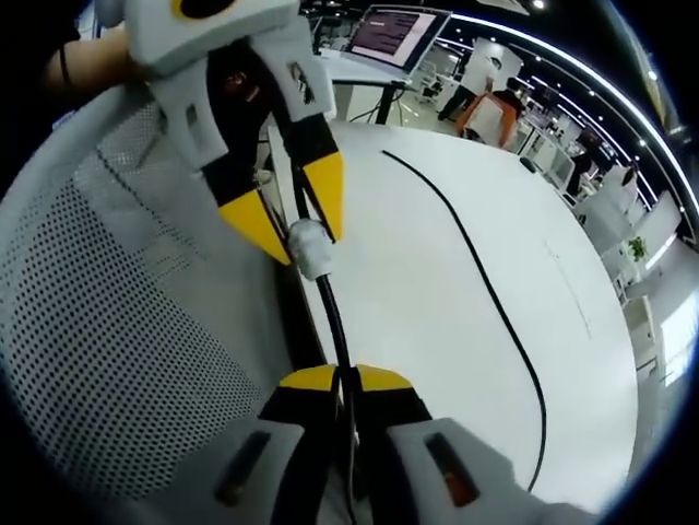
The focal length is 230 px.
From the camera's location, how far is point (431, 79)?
3345 millimetres

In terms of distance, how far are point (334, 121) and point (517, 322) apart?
56.7cm

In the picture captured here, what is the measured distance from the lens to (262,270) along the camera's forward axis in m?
0.25

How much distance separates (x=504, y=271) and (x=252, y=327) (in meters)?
0.38

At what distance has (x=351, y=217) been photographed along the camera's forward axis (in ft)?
1.04

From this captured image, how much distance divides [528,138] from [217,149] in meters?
4.18

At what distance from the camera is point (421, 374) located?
8.51 inches

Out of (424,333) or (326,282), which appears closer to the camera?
(326,282)

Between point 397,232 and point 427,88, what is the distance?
5086 millimetres

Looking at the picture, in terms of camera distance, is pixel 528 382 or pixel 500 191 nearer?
pixel 528 382

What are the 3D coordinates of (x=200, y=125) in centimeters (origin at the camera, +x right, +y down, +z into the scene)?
(-6.7, -6.3, 7.3)

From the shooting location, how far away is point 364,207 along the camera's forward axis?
33.4 centimetres

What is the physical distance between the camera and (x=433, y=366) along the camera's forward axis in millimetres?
223

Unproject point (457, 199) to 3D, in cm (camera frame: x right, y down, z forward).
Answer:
(21.0, -13.0, 40.7)

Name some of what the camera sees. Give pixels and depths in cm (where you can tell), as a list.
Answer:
- gland [308,246]: 11.1 cm
- cable [329,312]

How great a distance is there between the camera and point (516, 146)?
2.65 m

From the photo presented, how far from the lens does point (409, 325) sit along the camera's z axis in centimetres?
24.5
